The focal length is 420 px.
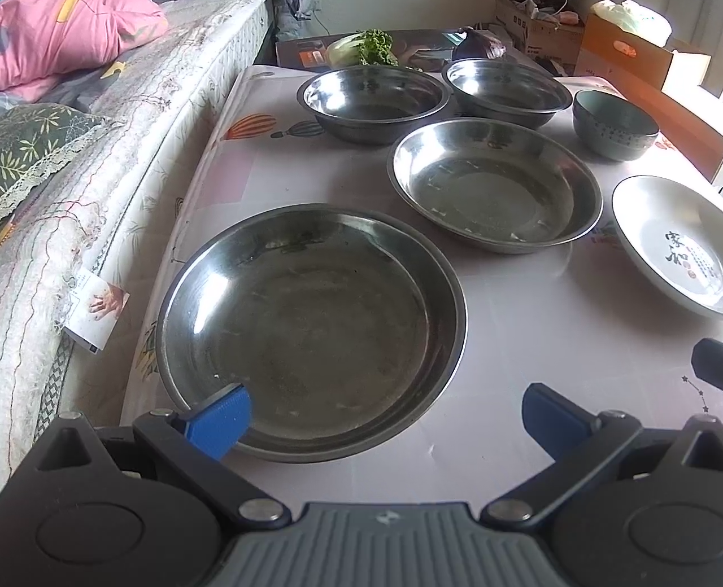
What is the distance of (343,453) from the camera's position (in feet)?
0.664

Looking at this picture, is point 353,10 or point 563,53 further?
point 353,10

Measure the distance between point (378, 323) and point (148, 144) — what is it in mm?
364

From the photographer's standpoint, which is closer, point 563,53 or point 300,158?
point 300,158

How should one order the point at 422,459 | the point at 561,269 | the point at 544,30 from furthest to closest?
the point at 544,30, the point at 561,269, the point at 422,459

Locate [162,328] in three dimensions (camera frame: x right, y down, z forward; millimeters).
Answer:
(-128, 22, 249)

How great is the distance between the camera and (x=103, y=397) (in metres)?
0.328

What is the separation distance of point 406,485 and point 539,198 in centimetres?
28.8

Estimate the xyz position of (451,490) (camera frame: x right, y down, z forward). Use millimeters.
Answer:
(50, 113, 218)

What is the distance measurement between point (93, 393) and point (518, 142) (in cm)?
47.7

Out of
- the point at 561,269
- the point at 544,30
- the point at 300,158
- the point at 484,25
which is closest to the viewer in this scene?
the point at 561,269

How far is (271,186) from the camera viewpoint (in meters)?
0.393

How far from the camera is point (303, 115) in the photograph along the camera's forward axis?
0.490 meters

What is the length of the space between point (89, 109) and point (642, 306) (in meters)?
0.705

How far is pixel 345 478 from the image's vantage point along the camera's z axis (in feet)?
0.740

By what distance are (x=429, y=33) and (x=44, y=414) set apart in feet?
3.403

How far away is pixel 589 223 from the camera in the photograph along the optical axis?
30.6cm

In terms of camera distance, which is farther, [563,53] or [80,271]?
[563,53]

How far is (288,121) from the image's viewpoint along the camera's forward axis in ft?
1.573

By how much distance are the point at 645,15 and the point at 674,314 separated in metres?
1.044

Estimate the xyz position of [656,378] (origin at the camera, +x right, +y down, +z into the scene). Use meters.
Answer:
(0.217, 0.064, 0.252)

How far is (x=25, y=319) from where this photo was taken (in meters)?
0.222

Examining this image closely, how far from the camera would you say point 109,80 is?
536mm
